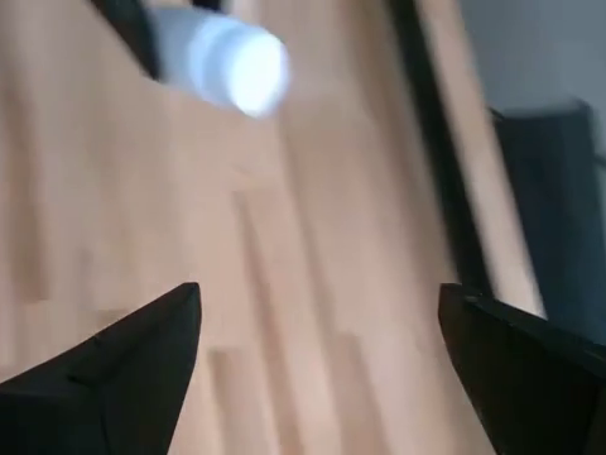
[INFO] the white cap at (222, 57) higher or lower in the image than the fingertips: higher
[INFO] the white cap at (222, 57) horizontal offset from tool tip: left by 4 cm
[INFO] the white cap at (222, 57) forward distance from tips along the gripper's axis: 9 cm
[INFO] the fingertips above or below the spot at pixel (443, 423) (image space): above
